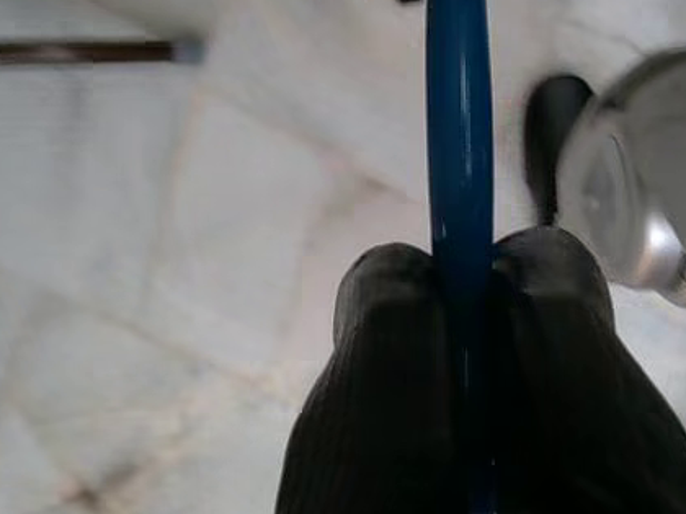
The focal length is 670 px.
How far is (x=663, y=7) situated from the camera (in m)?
0.53

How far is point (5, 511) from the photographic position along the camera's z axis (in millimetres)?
862

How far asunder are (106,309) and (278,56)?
32.8 cm

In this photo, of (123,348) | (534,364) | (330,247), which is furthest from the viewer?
(123,348)

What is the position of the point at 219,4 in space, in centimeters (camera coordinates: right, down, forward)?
(-10.9, -22.6, 59.7)

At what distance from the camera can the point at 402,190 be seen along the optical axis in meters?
0.62

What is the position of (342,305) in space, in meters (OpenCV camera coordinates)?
(0.000, 0.006, 0.083)

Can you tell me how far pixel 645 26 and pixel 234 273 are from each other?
0.45 metres

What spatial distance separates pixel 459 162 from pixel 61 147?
677 millimetres

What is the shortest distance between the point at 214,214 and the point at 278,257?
2.91 inches

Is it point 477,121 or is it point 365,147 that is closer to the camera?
point 477,121

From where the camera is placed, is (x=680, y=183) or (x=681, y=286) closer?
(x=680, y=183)

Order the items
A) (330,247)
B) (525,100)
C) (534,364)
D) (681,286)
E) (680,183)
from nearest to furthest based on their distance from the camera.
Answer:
1. (534,364)
2. (680,183)
3. (681,286)
4. (525,100)
5. (330,247)

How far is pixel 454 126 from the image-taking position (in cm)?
8.3

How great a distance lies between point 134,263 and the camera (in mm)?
702

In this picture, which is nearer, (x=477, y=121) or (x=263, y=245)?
(x=477, y=121)

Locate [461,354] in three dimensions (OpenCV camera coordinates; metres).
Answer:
(0.015, 0.012, 0.082)

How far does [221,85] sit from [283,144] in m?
0.08

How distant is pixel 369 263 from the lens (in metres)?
0.09

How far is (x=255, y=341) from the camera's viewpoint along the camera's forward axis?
2.290ft

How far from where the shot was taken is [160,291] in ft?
2.31

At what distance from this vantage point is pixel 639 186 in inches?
9.70
